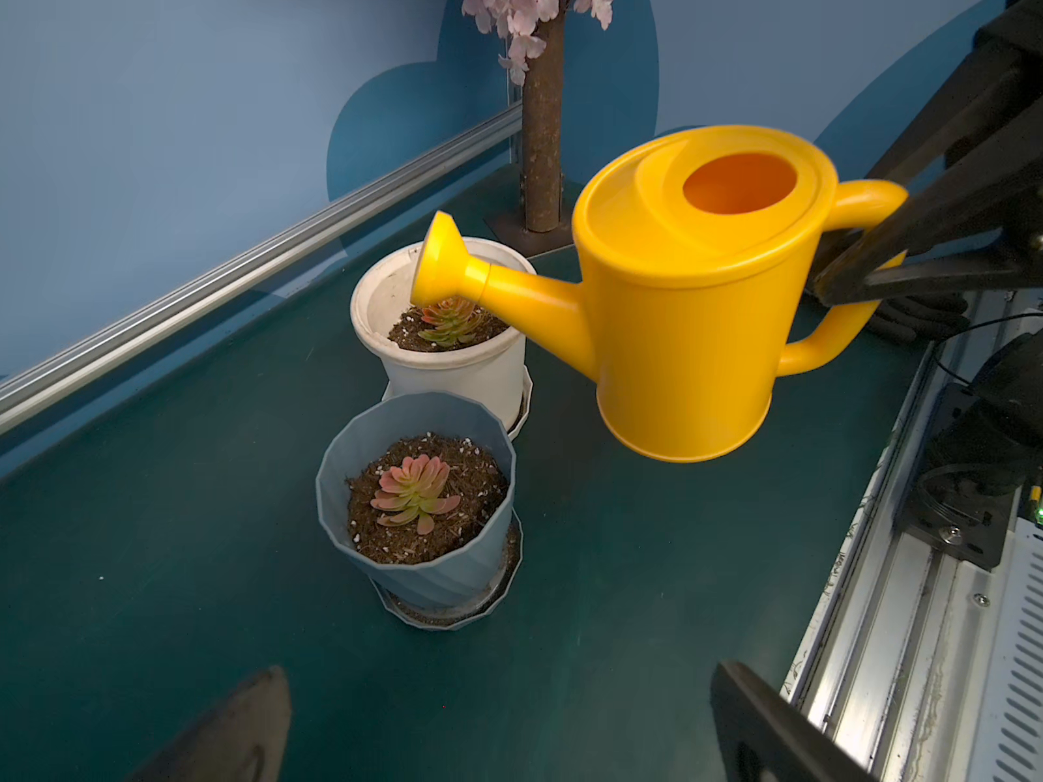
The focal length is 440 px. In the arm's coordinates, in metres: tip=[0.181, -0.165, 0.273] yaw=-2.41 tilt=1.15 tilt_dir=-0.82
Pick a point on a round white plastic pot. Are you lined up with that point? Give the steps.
Round white plastic pot: at (457, 379)
Going straight down, the gripper lands at: (523, 757)
Offset right in the image ~ -0.044 m
Offset up in the image ~ 0.230 m
Image right, in the arm's axes = (cos(yaw), sin(yaw)) = (cos(-2.41), sin(-2.41)) = (-0.744, -0.668)
Image up, in the arm's axes = (-sin(yaw), cos(yaw)) = (0.668, -0.744)
Move = offset right * image right + offset up * image up = -0.044 * (-0.744, -0.668) + 0.230 * (0.668, -0.744) = (0.186, -0.142) m
Goal = tip + move = (0.181, -0.165) + (0.186, -0.142) = (0.367, -0.307) m
Distance to move = sqrt(0.186**2 + (-0.142)**2) = 0.234 m
Lined up (within 0.02 m)? 0.234 >= 0.02, so no
